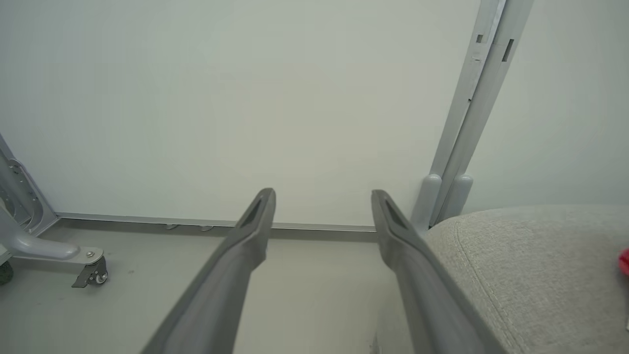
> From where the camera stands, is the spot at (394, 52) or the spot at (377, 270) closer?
spot at (394, 52)
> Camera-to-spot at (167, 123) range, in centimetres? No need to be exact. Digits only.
44
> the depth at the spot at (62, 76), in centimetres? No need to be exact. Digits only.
39
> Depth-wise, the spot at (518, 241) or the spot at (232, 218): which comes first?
spot at (518, 241)
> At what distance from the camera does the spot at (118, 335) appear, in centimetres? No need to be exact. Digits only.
41
